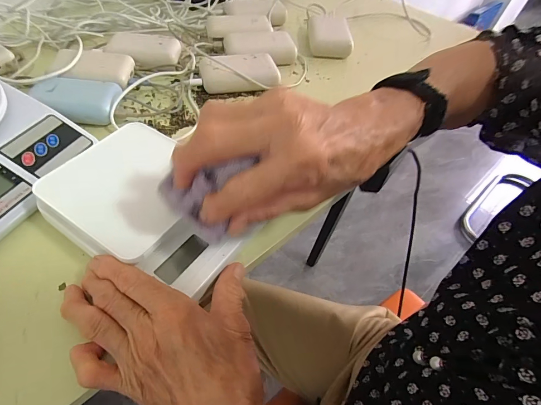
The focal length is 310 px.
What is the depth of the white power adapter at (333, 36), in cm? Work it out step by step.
Opposite edges: (307, 36), (352, 36)
Actual size ≈ 7.2 cm
Size in the image = 352 − 307 = 45 px
Distance from the camera = focal length × actual size ÷ size in the image = 310 × 7.2 ÷ 45 = 49.6 cm
